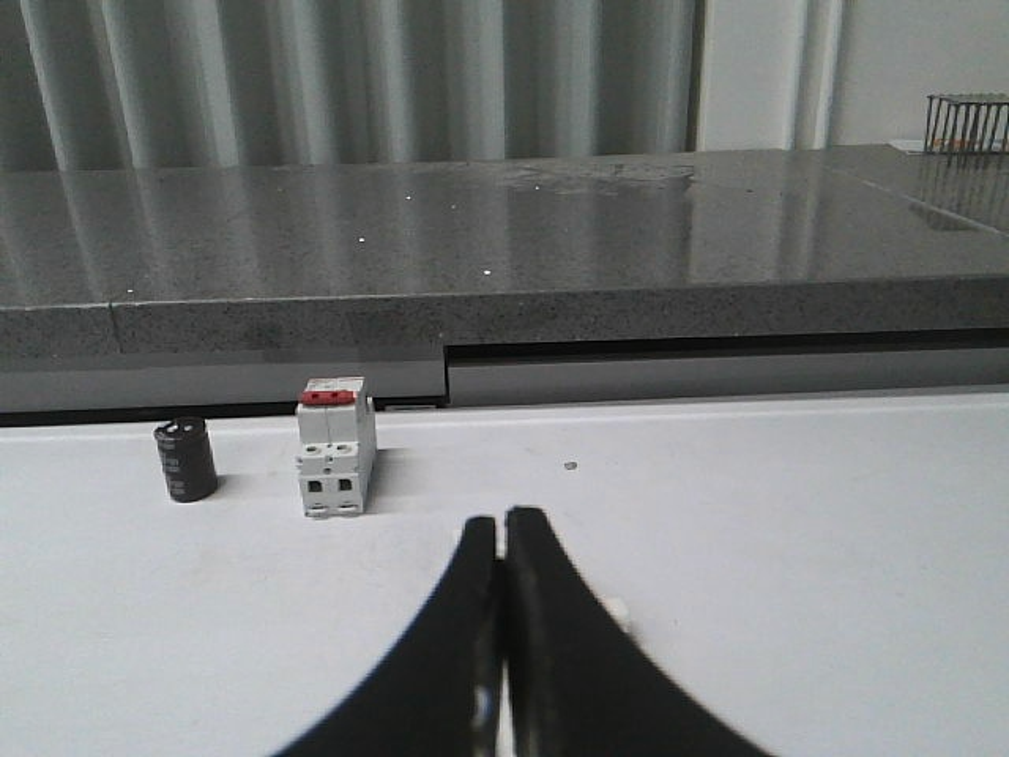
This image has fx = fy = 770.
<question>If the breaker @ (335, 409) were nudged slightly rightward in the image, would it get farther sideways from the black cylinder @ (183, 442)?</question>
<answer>yes</answer>
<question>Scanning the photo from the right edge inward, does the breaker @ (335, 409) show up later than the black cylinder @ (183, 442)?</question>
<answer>no</answer>
